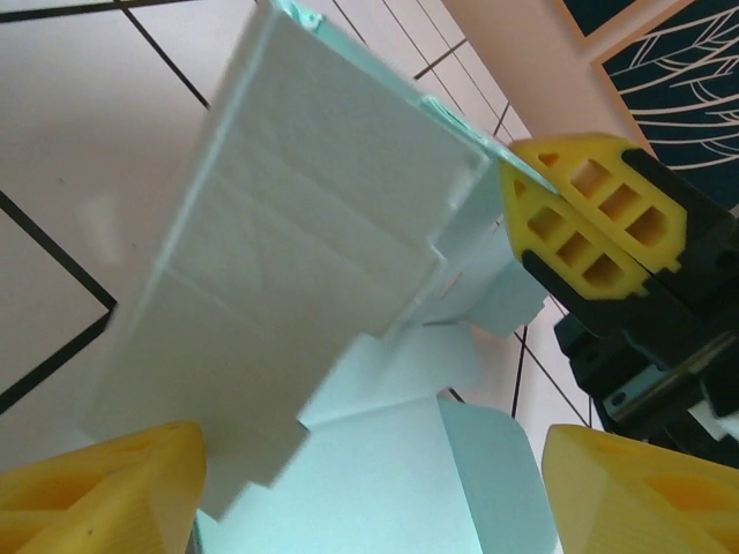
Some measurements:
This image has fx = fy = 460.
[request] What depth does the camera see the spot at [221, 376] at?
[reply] about 9.0 centimeters
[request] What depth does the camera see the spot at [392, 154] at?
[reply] about 7.3 centimeters
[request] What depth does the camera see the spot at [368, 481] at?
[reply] about 18.6 centimeters
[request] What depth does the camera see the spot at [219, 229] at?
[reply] about 8.1 centimeters
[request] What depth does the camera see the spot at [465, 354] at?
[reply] about 27.7 centimeters
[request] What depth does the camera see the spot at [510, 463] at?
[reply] about 26.4 centimeters
